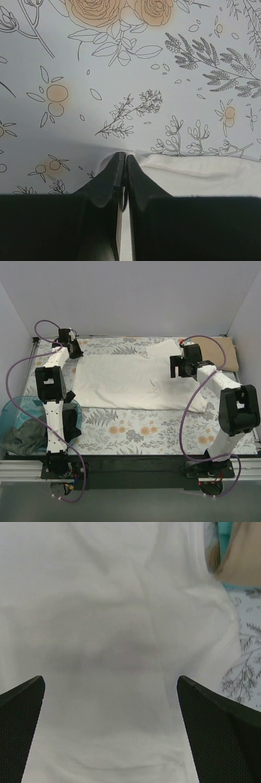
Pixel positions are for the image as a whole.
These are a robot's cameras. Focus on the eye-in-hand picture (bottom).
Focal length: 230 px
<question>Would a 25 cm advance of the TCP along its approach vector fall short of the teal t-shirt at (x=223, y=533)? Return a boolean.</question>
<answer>False</answer>
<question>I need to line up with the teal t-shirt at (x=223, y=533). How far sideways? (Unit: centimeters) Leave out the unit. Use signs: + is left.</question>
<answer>-9.6</answer>
